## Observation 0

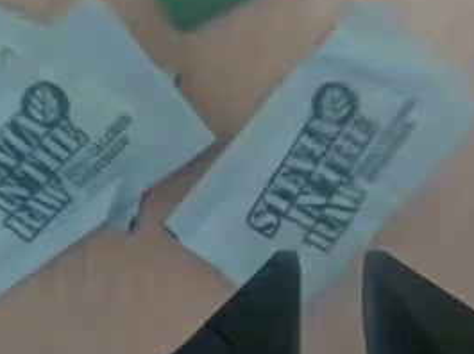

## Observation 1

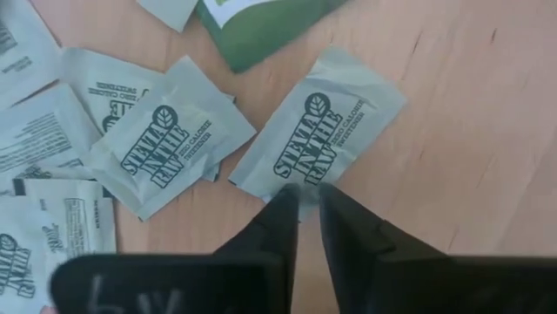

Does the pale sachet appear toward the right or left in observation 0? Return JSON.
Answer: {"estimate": "right"}
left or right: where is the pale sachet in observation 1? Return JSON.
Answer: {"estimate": "left"}
